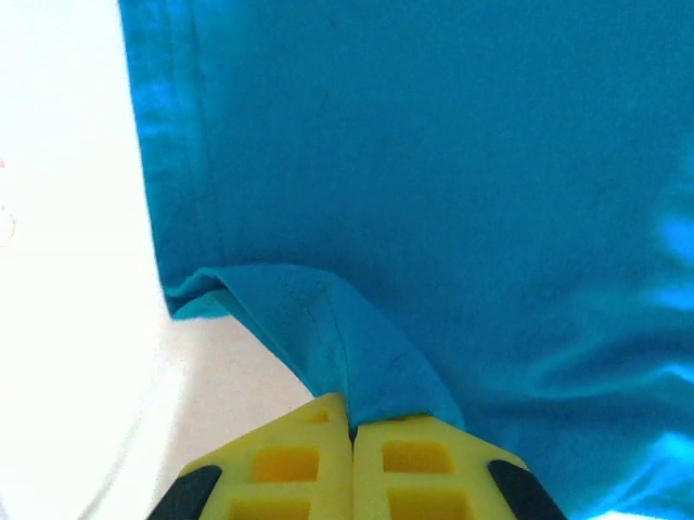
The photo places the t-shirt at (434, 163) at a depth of 13 centimetres.
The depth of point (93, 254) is 15 centimetres.
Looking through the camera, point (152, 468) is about 17 centimetres away.
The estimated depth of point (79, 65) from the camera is 13 centimetres.
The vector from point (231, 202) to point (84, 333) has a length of 8 centimetres.
